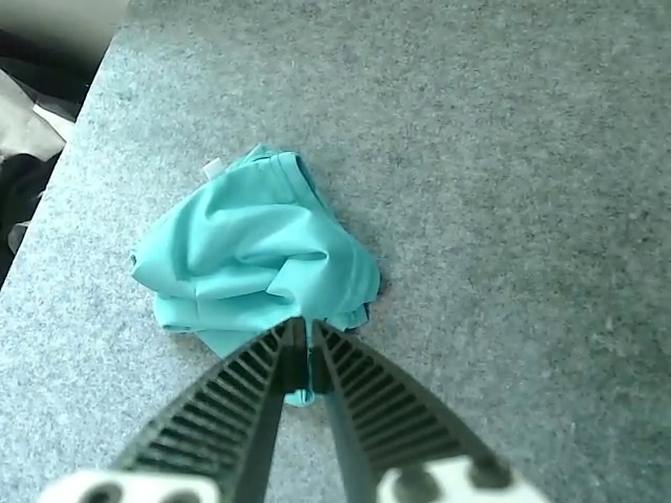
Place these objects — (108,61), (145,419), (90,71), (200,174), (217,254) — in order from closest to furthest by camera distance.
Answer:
(217,254)
(145,419)
(200,174)
(108,61)
(90,71)

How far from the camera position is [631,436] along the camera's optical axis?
0.286 metres

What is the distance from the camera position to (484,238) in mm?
338

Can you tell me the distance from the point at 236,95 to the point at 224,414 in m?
0.376

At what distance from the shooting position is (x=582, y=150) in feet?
1.120

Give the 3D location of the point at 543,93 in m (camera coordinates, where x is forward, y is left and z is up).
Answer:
(0.360, -0.159, 0.120)

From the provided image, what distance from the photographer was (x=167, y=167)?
41.7 cm

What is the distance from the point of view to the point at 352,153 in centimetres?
38.1

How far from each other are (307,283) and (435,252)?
10.5cm

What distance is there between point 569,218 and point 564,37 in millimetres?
150

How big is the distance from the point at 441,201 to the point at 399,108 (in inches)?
3.48

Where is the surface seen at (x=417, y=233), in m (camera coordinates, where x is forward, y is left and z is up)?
(0.351, -0.062, 0.014)

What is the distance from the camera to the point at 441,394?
1.038 ft

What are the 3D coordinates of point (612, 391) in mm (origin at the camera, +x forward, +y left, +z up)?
(295, -173, -86)

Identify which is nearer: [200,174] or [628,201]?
[628,201]

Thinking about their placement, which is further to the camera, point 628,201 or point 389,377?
point 628,201

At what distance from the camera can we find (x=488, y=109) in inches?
14.40

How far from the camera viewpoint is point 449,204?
351mm

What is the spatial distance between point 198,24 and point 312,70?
0.437 ft

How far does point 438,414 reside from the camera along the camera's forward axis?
0.094 meters

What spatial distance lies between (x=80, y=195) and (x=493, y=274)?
359 mm

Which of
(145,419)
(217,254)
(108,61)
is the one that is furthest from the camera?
(108,61)

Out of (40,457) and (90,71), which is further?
(90,71)
